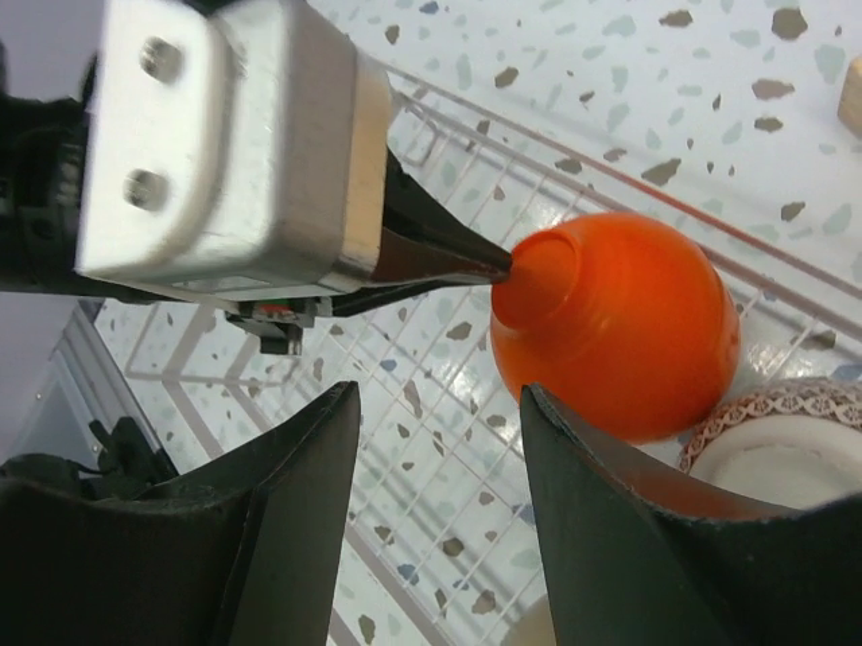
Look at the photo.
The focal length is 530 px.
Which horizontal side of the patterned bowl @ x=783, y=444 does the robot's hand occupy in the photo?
left

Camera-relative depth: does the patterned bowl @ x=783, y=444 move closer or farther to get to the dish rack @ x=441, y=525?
farther

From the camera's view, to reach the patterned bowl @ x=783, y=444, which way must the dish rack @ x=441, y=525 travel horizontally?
right

